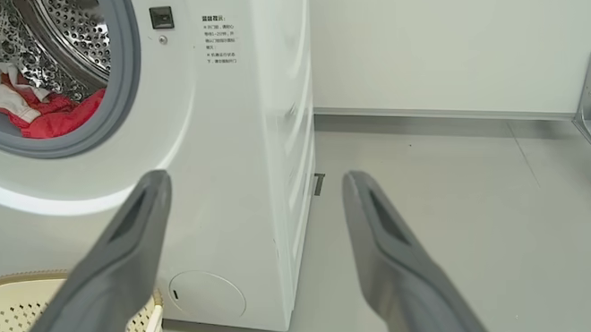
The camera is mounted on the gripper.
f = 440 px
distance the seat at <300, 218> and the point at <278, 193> I don't see the seat anywhere in the frame.
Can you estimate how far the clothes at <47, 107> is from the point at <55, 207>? around 13.8 centimetres
